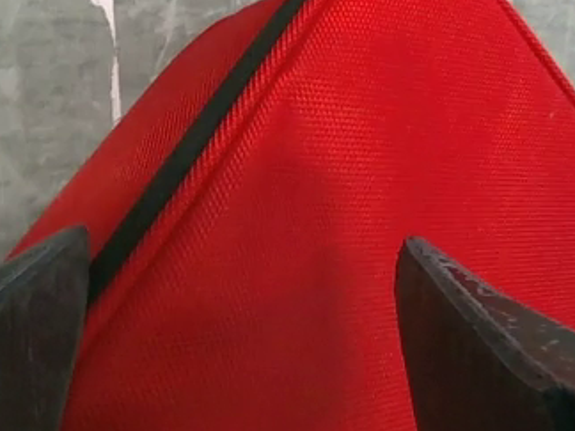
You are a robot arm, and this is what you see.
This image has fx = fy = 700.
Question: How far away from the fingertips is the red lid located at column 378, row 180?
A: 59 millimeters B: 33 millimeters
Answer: A

